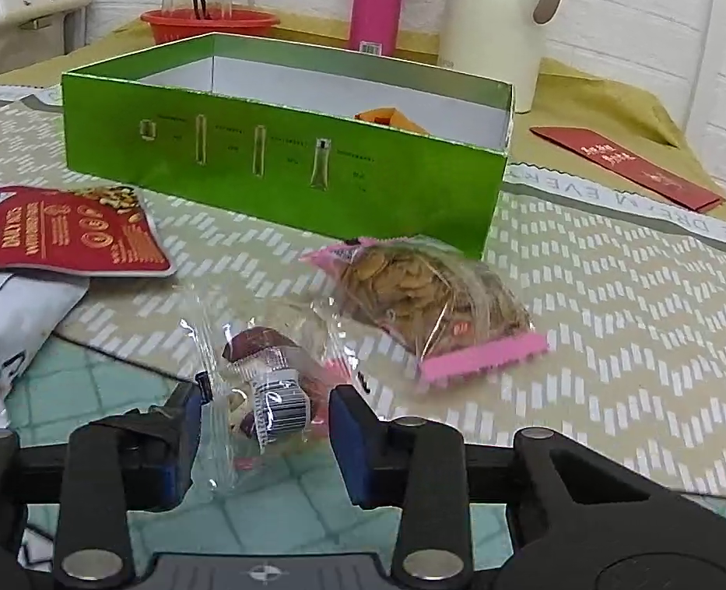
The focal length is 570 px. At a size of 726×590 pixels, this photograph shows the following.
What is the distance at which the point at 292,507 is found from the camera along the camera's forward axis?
172 millimetres

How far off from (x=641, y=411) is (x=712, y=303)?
14.3cm

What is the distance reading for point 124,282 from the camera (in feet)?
0.843

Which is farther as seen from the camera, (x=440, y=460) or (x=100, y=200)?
(x=100, y=200)

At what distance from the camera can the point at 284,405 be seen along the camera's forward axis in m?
0.138

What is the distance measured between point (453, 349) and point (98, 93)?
0.849 ft

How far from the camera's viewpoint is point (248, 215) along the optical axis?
33.1 centimetres

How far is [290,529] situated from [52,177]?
0.293 m

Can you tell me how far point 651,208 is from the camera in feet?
1.487

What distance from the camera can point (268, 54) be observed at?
482mm

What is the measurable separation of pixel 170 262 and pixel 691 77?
2.554 ft

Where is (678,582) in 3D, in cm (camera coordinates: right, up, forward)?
(3.7, -3.2, 5.3)

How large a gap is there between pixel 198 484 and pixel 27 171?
0.931ft

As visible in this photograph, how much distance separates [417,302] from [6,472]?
0.178m

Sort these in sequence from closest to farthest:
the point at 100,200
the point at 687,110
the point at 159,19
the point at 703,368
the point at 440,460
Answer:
the point at 440,460, the point at 703,368, the point at 100,200, the point at 159,19, the point at 687,110

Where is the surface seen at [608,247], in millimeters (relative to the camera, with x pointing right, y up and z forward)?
(168, 29, 371)

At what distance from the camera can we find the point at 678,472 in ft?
0.668

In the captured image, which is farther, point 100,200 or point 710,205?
point 710,205

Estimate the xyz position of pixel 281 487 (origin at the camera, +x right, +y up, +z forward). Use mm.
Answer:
(-25, -62, 178)

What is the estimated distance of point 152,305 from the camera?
24.7 centimetres

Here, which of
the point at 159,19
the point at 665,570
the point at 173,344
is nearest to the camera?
the point at 665,570

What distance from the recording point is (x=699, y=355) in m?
0.274

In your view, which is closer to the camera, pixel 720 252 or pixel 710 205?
pixel 720 252
